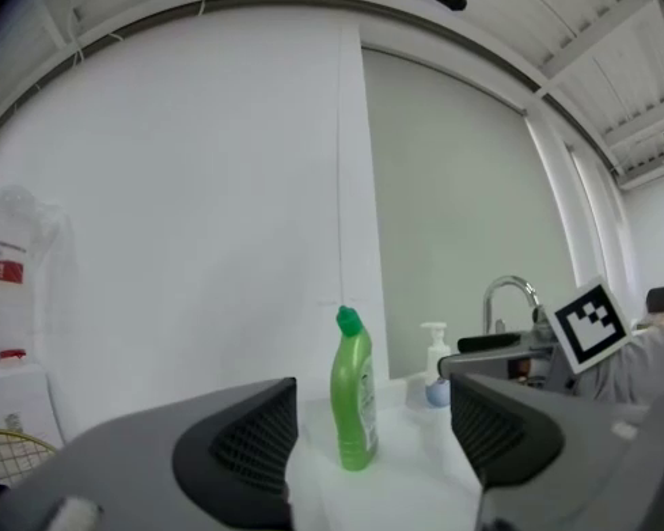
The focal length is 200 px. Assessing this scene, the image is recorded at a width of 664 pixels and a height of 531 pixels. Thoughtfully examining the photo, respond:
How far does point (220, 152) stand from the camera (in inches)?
18.56

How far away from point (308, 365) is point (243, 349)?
135 millimetres

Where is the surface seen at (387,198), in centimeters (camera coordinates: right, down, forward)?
(18.2, -22.8, 65.7)

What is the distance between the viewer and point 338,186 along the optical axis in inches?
19.09

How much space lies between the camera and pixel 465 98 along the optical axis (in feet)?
3.009

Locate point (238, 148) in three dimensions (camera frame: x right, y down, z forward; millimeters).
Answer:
(-245, -293, 478)

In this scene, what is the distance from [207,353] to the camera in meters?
0.378

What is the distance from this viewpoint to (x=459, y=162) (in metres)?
0.760

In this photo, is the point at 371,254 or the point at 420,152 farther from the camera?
the point at 420,152

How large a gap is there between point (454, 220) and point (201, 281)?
0.811m

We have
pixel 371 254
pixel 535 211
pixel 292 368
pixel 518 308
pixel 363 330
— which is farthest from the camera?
pixel 535 211

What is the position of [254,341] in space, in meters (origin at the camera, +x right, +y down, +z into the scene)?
(-0.159, 0.149, 0.394)

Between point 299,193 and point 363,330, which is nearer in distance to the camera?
point 363,330

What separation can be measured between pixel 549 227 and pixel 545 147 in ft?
2.606

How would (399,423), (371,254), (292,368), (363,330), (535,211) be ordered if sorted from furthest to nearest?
(535,211), (371,254), (292,368), (399,423), (363,330)

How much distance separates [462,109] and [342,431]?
1498 millimetres

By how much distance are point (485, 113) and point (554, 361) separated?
157.7 centimetres

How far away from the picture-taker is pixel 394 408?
35.3 centimetres

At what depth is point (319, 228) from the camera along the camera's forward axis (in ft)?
1.500

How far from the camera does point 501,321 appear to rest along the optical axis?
42.0 cm

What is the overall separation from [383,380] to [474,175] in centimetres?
94.2

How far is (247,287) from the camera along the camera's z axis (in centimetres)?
41.6

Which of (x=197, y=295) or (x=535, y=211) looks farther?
(x=535, y=211)
